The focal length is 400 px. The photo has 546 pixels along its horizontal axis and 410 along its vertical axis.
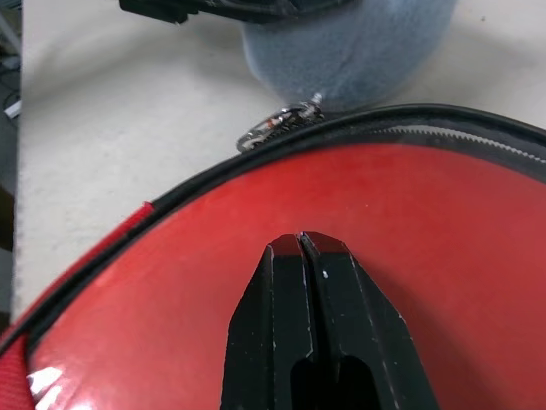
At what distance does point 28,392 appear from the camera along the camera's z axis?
0.095 metres

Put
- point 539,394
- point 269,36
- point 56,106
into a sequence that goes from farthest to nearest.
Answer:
point 56,106
point 269,36
point 539,394

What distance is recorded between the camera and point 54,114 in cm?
20.4

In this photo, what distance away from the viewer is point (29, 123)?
20.4 cm

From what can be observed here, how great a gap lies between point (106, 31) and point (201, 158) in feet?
0.489

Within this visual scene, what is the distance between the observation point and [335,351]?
0.062 m

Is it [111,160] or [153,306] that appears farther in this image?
[111,160]

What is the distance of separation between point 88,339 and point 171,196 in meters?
0.050

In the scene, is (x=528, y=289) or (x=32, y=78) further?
(x=32, y=78)

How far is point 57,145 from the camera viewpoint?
0.188 metres

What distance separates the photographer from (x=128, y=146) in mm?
178

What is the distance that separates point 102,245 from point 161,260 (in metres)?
0.021

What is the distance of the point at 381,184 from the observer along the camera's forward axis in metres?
0.120

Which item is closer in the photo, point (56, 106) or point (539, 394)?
point (539, 394)

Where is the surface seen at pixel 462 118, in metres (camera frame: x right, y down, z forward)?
(0.061, -0.028, 0.128)

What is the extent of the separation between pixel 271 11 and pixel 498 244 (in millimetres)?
99

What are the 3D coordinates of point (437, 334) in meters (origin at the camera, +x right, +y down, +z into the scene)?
(0.039, 0.030, 0.093)

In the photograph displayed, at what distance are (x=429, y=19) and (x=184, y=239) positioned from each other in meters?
0.104

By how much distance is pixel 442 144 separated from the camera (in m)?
0.127

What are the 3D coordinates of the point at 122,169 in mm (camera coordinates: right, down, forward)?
(-66, -16, 169)

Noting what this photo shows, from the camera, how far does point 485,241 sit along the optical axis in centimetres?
10.5

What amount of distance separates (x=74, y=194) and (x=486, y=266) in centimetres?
15.5

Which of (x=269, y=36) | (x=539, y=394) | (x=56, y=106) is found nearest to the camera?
(x=539, y=394)
